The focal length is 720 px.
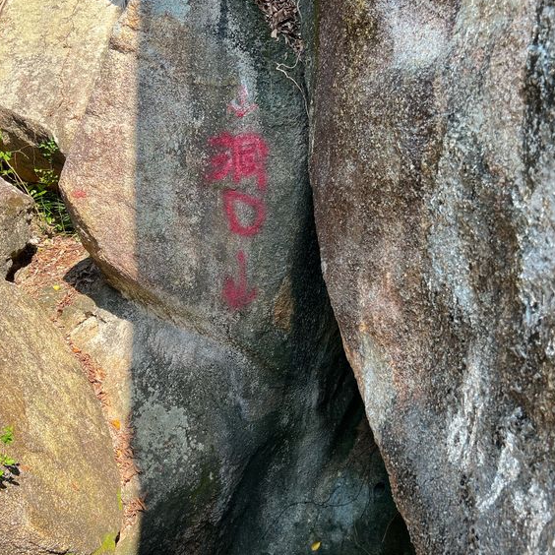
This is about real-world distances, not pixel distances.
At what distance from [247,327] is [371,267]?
109 centimetres

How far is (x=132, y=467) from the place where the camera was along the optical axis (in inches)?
129

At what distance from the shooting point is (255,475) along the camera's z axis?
341cm

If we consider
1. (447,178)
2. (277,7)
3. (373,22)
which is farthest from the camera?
(277,7)

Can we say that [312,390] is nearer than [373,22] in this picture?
No

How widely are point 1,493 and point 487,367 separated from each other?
6.22 feet

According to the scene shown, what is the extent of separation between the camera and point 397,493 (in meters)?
2.14

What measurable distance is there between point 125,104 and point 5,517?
5.88 ft

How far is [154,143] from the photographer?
10.7ft

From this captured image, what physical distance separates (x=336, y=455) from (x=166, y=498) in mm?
858

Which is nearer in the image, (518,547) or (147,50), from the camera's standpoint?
(518,547)

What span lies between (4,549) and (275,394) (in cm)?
130

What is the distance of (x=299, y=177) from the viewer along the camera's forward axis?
3.19 meters

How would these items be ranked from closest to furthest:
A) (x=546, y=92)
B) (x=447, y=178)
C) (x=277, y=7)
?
(x=546, y=92), (x=447, y=178), (x=277, y=7)

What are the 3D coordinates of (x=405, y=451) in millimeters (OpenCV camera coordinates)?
(376, 509, 2120)

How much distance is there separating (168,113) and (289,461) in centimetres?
173

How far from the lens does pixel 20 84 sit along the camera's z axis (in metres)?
4.52

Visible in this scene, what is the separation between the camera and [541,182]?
1.53 meters

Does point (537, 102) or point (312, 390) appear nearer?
point (537, 102)

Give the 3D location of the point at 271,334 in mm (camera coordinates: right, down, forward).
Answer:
(-29, 257, 3283)

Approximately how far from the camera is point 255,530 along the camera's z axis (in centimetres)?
344

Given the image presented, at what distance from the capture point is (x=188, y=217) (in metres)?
3.28

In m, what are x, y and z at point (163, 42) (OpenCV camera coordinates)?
(-0.50, -1.04, 3.18)
